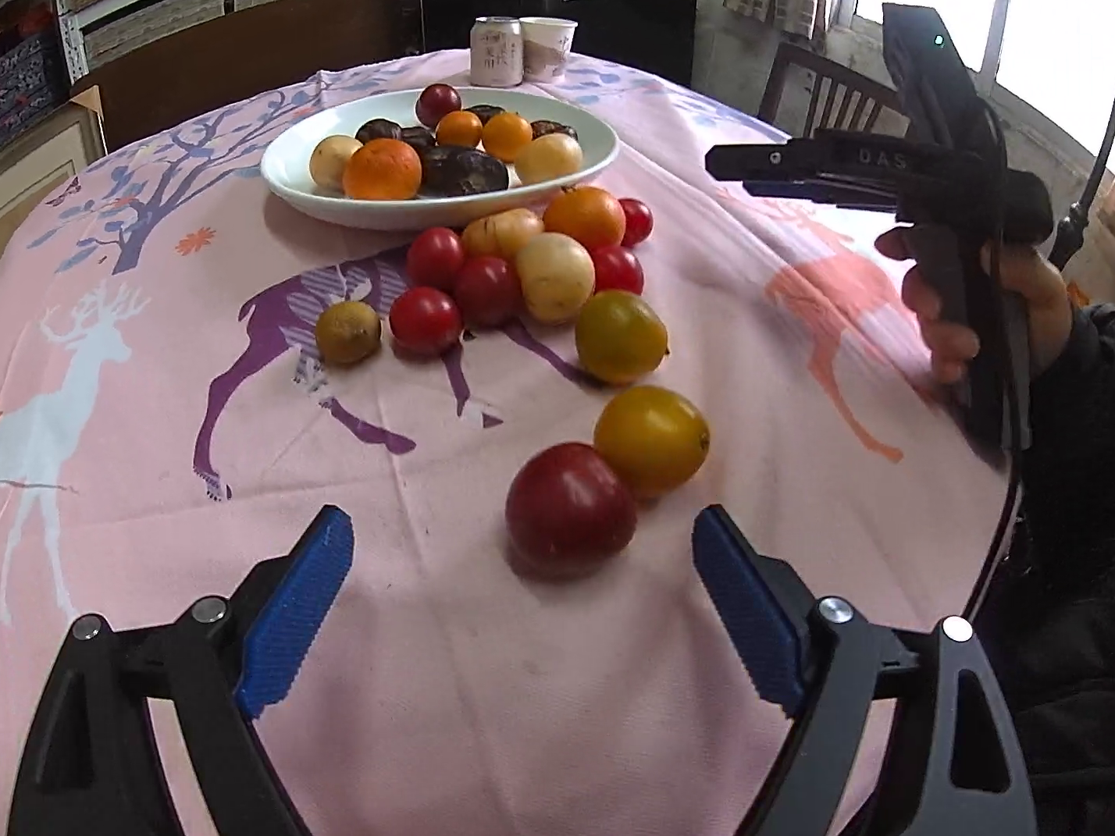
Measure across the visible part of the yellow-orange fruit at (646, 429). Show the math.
Actual size: about 3.7 cm
Opposite edges: (616, 394), (689, 479)
Size in pixels = sqrt((689 - 616)^2 + (479 - 394)^2) = 112 px
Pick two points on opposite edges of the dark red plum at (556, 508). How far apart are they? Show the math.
Actual size: about 3.7 cm
Opposite edges: (524, 465), (599, 567)
Size in pixels = sqrt((599 - 524)^2 + (567 - 465)^2) = 127 px
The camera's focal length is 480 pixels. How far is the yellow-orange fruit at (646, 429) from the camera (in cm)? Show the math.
Depth = focal length * actual size / size in pixels = 480 * 3.7 / 112 = 15.9 cm
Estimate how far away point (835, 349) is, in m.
0.211
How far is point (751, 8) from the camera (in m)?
1.050
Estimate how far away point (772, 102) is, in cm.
79.0
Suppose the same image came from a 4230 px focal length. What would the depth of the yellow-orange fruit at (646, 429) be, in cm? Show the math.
Depth = focal length * actual size / size in pixels = 4230 * 3.7 / 112 = 139.7 cm
